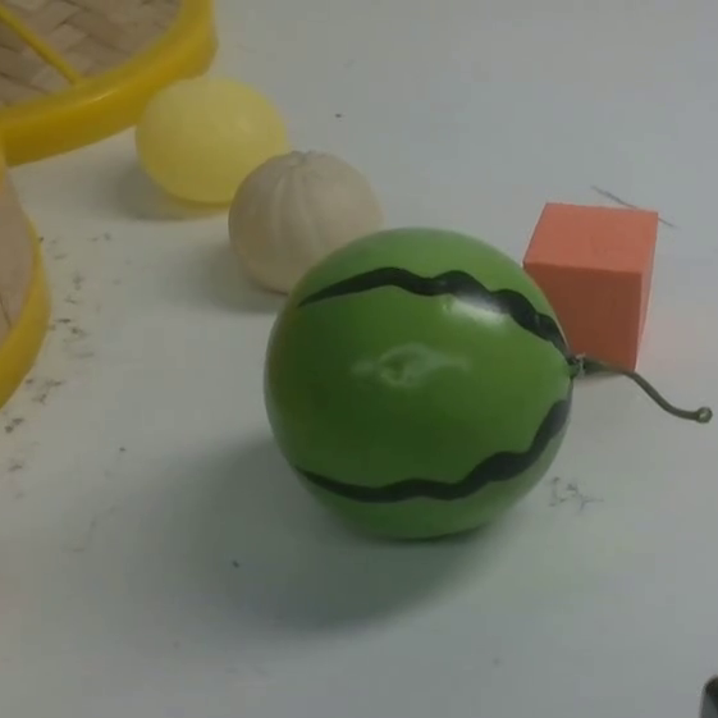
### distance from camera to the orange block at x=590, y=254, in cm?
32.0 cm.

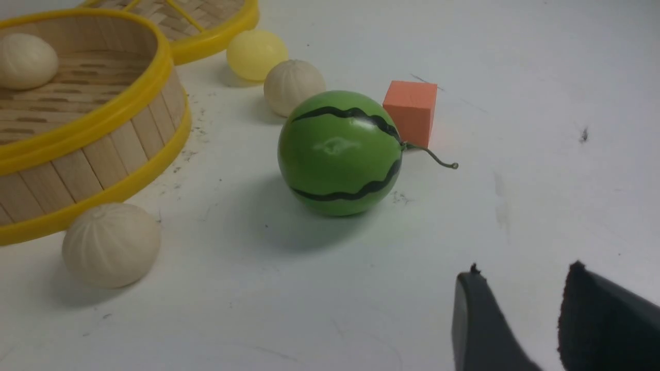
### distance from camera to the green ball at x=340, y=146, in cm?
24.7 cm.

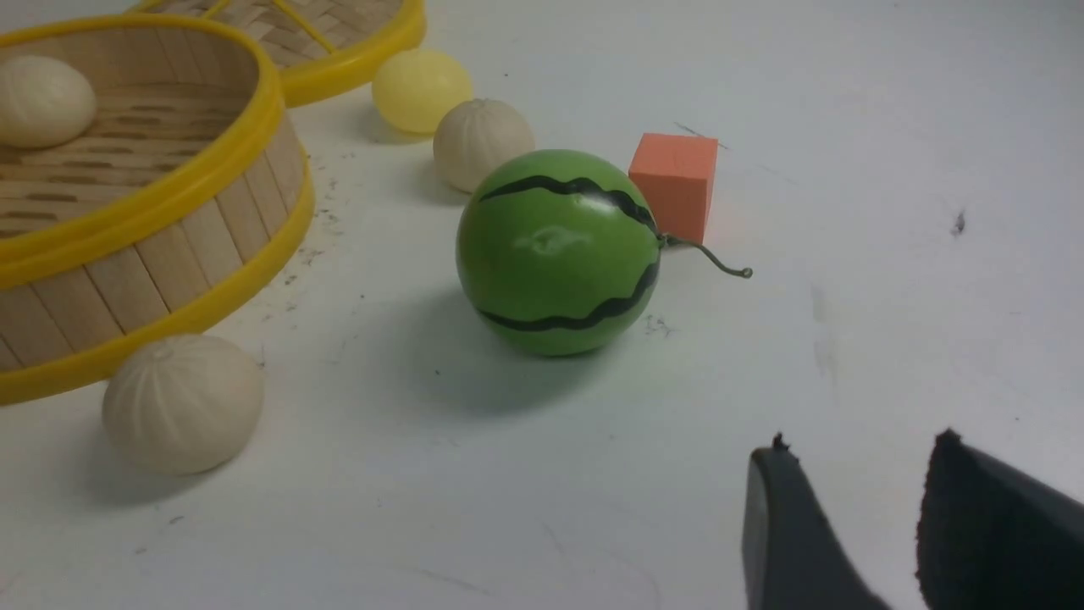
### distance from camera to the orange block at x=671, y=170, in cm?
31.8 cm.

